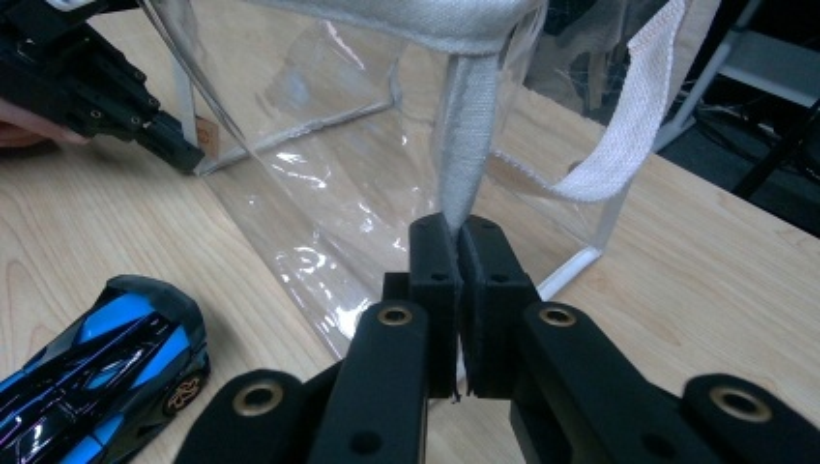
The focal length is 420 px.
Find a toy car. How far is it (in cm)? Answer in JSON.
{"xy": [101, 389], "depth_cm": 18.1}
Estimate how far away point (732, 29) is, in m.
1.377
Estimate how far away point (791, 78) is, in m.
1.326
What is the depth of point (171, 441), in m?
0.196
